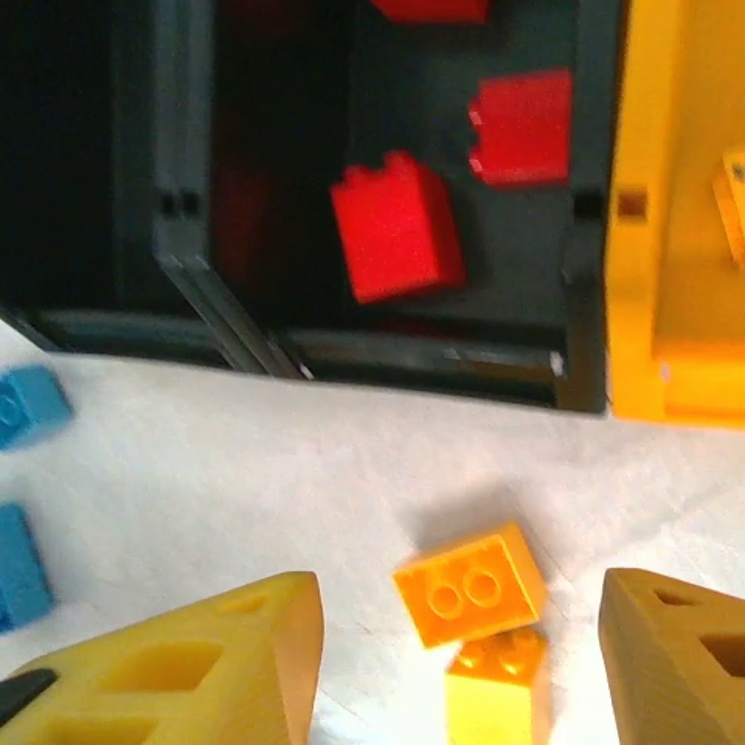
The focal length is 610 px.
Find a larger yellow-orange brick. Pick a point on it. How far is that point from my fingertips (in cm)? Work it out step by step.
Where the fingertips would meet: pixel (458, 604), depth: about 9.3 cm
Larger yellow-orange brick: pixel (475, 589), depth: about 21.9 cm
Ahead = object depth - fingertip depth = 21.9 - 9.3 = 12.6 cm
Right of the fingertips: about 0.8 cm
Down from the fingertips: about 4.2 cm
Straight-line distance = sqrt(ahead^2 + right^2 + down^2) = sqrt(12.6^2 + 0.8^2 + 4.2^2) = 13.3 cm
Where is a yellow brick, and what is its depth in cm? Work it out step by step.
Position in the image: (498, 674)
Edges: (446, 686), (550, 686)
Size in pixels = 550 - 446 = 104 px
Physical size: about 3.9 cm
Distance from the camera = focal length * physical size / size in pixels = 610 * 3.9 / 104 = 22.9 cm
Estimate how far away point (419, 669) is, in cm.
25.4
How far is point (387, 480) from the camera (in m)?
0.25
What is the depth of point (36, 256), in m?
0.25
